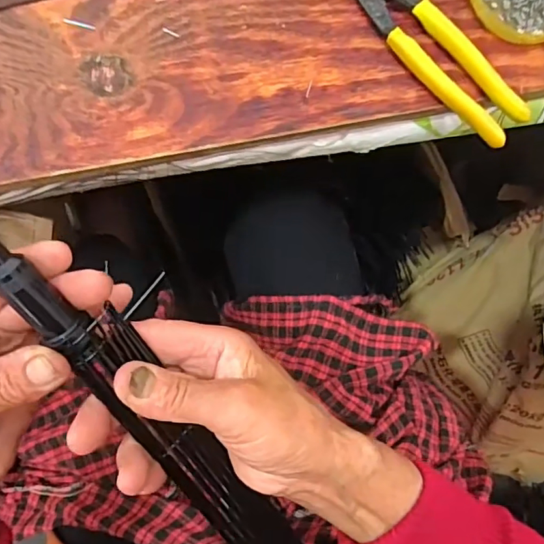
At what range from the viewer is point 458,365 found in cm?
94.5

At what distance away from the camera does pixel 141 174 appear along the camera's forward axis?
363 millimetres

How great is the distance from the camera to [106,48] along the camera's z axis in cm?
34.5

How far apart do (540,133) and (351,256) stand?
415 millimetres

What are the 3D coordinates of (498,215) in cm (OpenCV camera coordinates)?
(48.5, -11.7, 106.9)

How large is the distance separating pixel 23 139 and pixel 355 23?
0.232 metres

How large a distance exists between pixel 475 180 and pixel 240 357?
101.0cm

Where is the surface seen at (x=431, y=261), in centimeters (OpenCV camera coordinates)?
(33.9, -2.0, 105.7)

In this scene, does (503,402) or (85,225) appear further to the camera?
(85,225)

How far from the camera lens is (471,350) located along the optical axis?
91.7cm

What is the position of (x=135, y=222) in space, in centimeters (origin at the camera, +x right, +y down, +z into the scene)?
(-27.4, -9.7, 104.1)

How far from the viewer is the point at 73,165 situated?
334 mm

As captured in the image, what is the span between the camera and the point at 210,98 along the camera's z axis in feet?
1.129

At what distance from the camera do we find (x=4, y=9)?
0.343 metres

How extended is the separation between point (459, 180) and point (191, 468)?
3.448 feet

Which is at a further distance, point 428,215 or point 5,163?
point 428,215

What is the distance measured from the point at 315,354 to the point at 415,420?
0.105 metres

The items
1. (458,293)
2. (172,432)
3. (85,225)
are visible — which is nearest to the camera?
(172,432)

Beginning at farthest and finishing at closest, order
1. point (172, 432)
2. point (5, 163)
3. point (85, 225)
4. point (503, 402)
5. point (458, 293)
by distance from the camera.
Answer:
point (85, 225)
point (458, 293)
point (503, 402)
point (5, 163)
point (172, 432)

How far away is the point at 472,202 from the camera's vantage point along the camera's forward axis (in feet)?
3.729

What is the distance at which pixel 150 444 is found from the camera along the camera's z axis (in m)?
0.254

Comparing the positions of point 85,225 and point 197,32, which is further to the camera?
point 85,225

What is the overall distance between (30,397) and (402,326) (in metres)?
0.323
